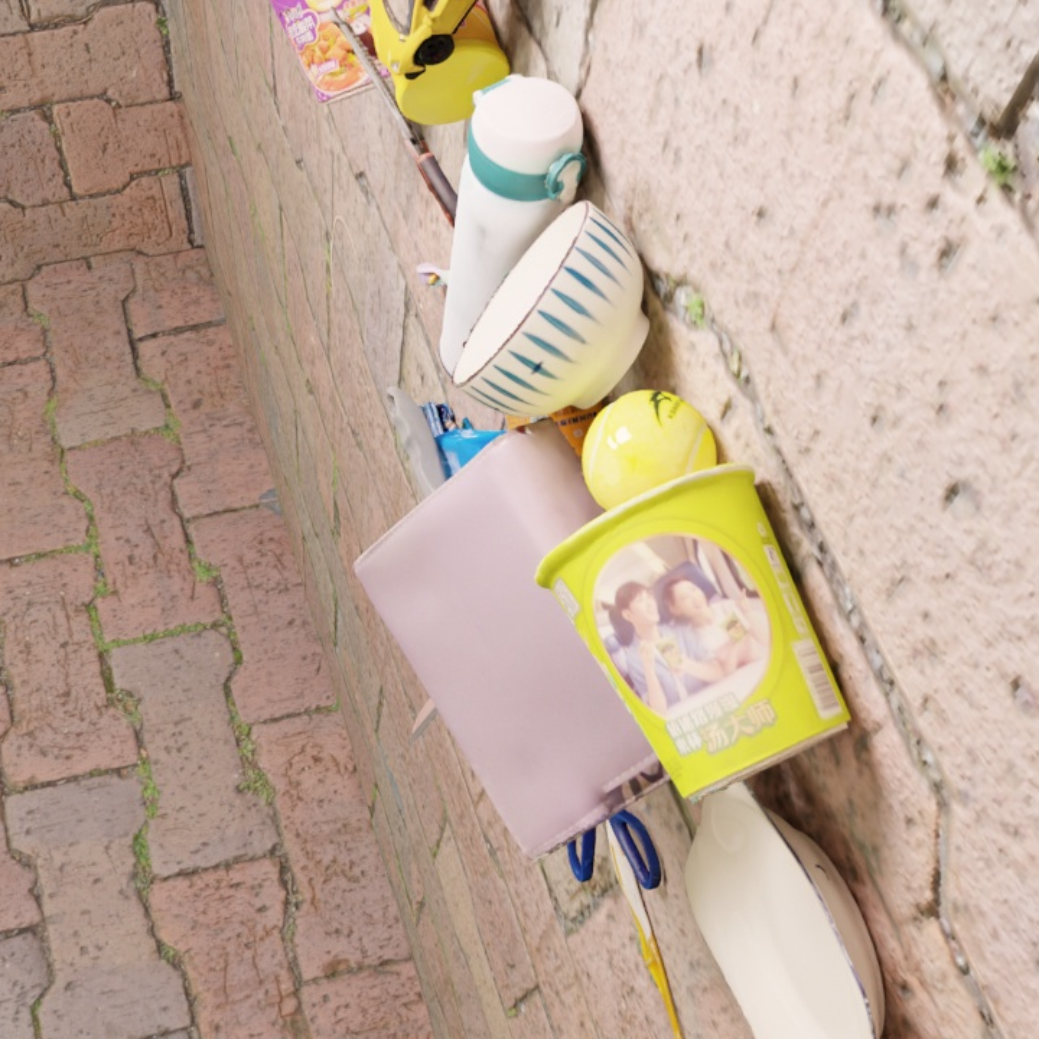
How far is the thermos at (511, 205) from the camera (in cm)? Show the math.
Opposite edges: (506, 77), (454, 370)
Actual size across the view ≈ 17.7 cm
Size in pixels = √((506 - 454)² + (370 - 77)²) = 298 px
Focal length ≈ 1320 px
Distance from the camera = focal length · actual size / size in pixels = 1320 · 17.7 / 298 = 78.4 cm
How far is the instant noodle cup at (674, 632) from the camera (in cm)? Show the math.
Opposite edges: (632, 500), (758, 772)
Actual size across the view ≈ 13.4 cm
Size in pixels = √((758 - 632)² + (772 - 500)²) = 300 px
Distance from the camera = focal length · actual size / size in pixels = 1320 · 13.4 / 300 = 59.0 cm
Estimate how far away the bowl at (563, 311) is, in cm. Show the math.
Opposite edges: (617, 226), (489, 408)
Actual size across the view ≈ 11.5 cm
Size in pixels = √((617 - 489)² + (408 - 226)²) = 223 px
Distance from the camera = focal length · actual size / size in pixels = 1320 · 11.5 / 223 = 68.1 cm
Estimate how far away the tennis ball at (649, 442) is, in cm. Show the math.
Opposite edges: (582, 470), (705, 419)
Actual size across the view ≈ 6.5 cm
Size in pixels = √((705 - 582)² + (470 - 419)²) = 133 px
Distance from the camera = focal length · actual size / size in pixels = 1320 · 6.5 / 133 = 64.5 cm
